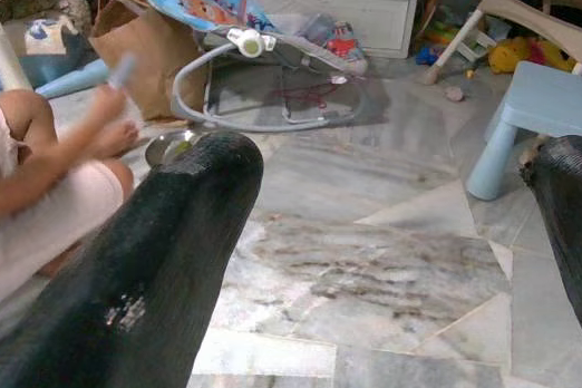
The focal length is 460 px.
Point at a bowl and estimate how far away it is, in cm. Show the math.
Location: (168, 145)
Edge pixels: (147, 161), (192, 129)
Size in the image = √((192 − 147)² + (161 − 129)²) = 55 px
Actual size ≈ 16.0 cm
Distance = focal length × actual size ÷ size in the image = 460 × 16.0 ÷ 55 = 133.8 cm
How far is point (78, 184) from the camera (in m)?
0.836
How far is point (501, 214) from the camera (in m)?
1.157
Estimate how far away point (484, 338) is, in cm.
88.8
